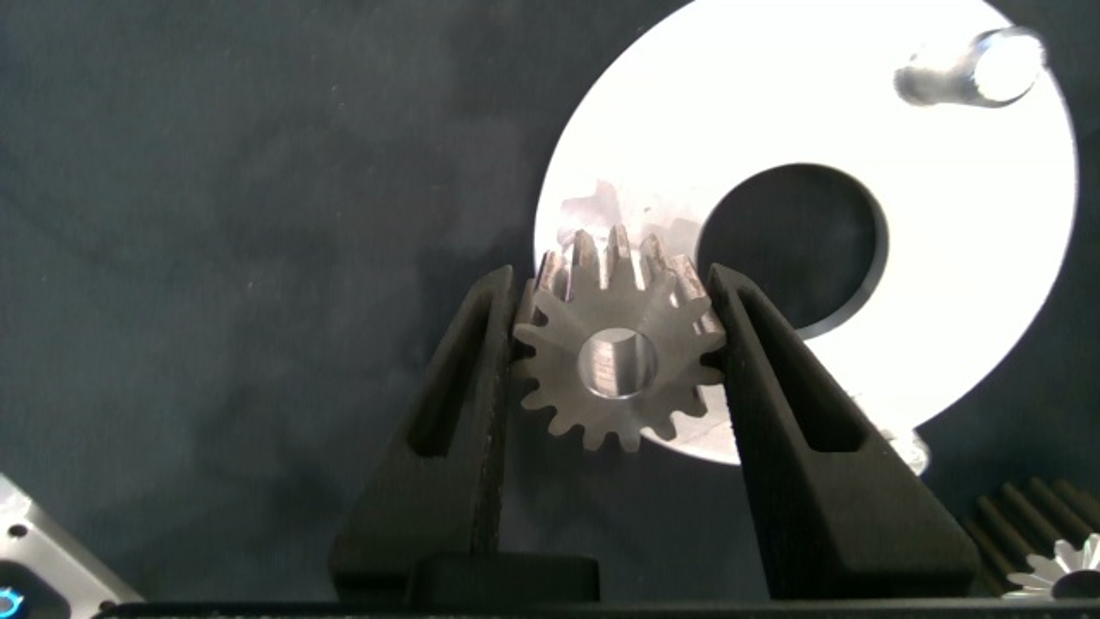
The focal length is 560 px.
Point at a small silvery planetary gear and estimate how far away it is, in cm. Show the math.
Pixel: (628, 379)
Opposite edges: (516, 334), (724, 342)
Span in the image = √((724 - 516)² + (342 - 334)²) = 208 px
Actual span ≈ 3.8 cm
Depth = focal length × actual span / span in the image = 560 × 3.8 / 208 = 10.2 cm
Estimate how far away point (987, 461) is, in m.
0.18
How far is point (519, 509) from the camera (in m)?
0.20
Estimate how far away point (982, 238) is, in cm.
14.6
